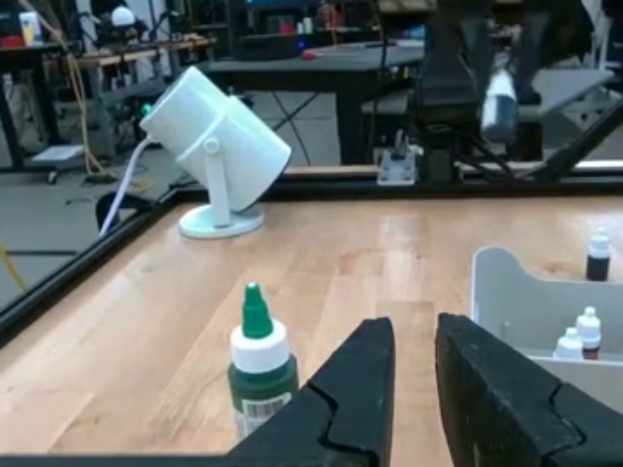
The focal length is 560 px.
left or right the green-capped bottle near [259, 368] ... Left
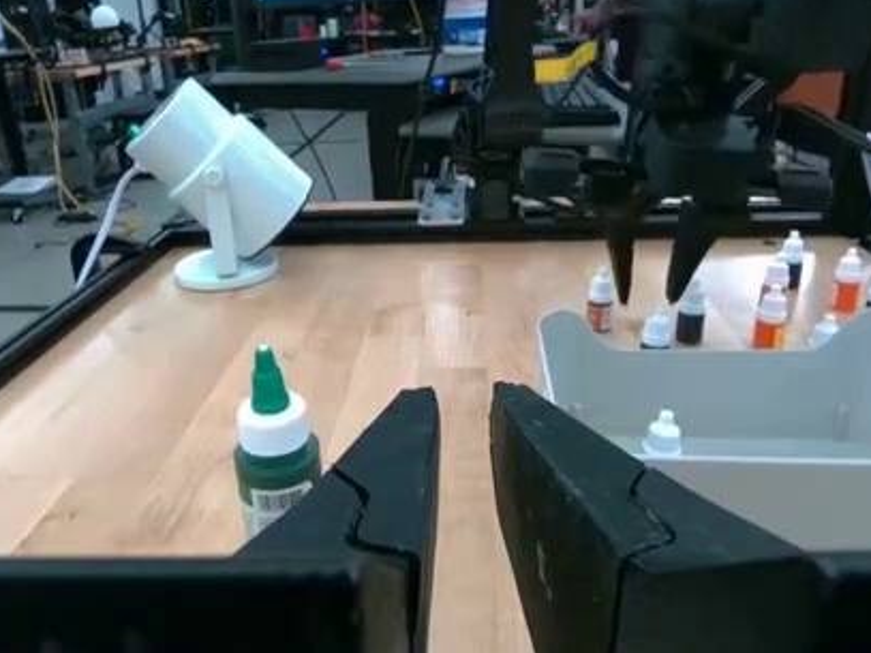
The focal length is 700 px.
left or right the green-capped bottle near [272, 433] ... Left
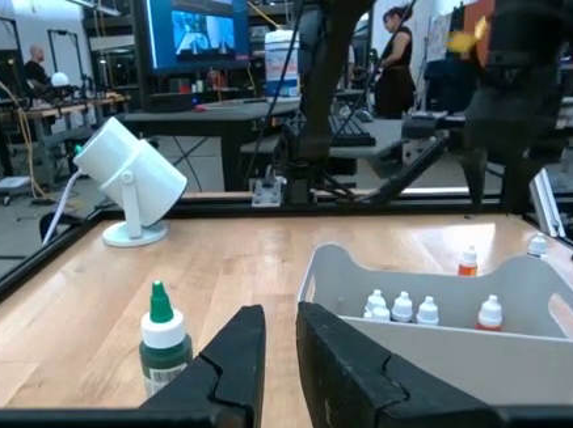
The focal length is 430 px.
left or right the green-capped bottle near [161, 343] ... Left
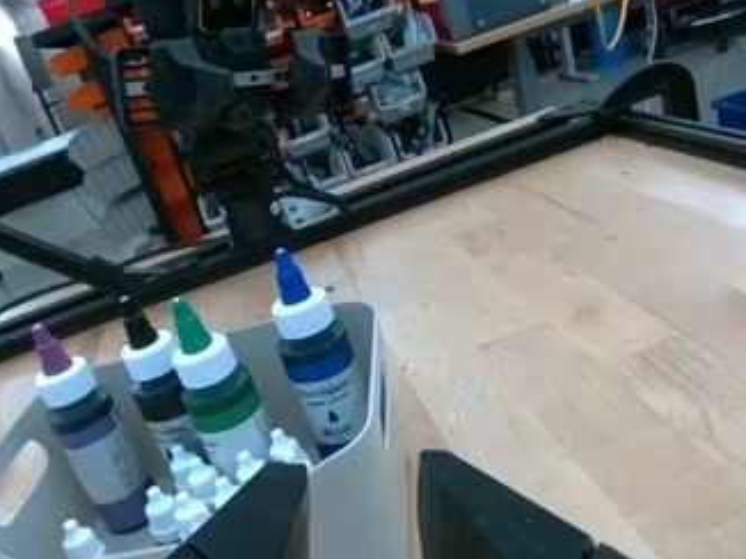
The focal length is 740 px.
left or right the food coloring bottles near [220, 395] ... Left
